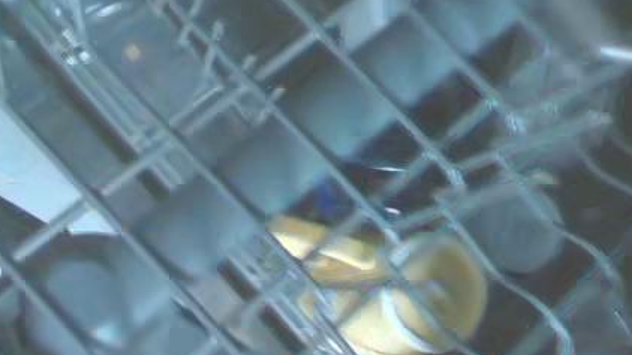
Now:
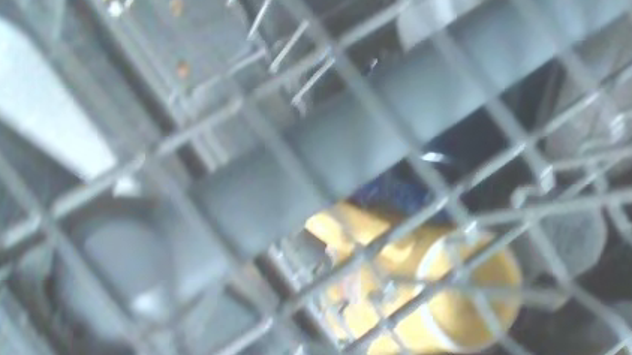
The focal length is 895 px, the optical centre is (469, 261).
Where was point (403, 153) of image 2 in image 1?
[325, 170]
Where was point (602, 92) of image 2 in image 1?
[497, 93]
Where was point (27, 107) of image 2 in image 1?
[4, 161]
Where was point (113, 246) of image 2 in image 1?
[69, 284]
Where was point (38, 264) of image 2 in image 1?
[6, 308]
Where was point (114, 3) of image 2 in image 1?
[70, 56]
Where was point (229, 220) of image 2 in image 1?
[171, 250]
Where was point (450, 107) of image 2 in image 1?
[361, 124]
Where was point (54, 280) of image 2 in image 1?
[23, 321]
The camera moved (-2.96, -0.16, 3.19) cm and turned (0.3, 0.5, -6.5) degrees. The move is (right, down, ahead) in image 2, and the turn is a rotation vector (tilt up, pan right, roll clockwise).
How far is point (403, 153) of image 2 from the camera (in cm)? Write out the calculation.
Match in image 1: (325, 170)
Lens distortion: small
Corrected for the turn = (325, 170) rotated by (-0.3, -0.5, 6.5) degrees = (328, 158)
Parallax in x = 328 - 403 = -75 px
Pixels from centre = 328 - 469 = -141 px
Depth = (focal length * move right - pixels from centre * move ahead) / parallax = (895 * (-2.96) - (-141) * 3.19) / (-75) = (-2649.2 - (-449.79)) / (-75) = -2199.41 / (-75) = 29.3 cm
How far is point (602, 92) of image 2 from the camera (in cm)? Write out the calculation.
Match in image 1: (497, 93)
Lens distortion: small
Corrected for the turn = (497, 93) rotated by (-0.3, -0.5, 6.5) degrees = (508, 102)
Parallax in x = 508 - 602 = -94 px
Pixels from centre = 508 - 469 = 39 px
Depth = (focal length * move right - pixels from centre * move ahead) / parallax = (895 * (-2.96) - 39 * 3.19) / (-94) = (-2649.2 - 124.41) / (-94) = -2773.61 / (-94) = 29.5 cm
